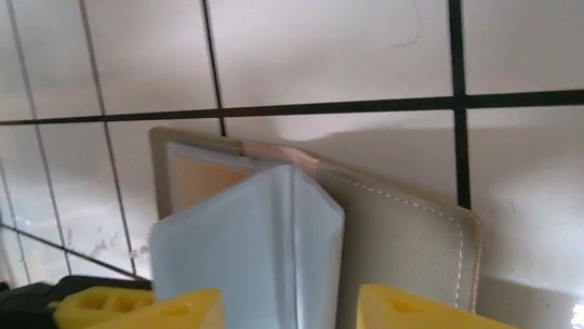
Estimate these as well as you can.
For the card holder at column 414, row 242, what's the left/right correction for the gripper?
0.042 m to the right
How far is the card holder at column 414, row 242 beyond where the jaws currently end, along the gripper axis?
0.044 m
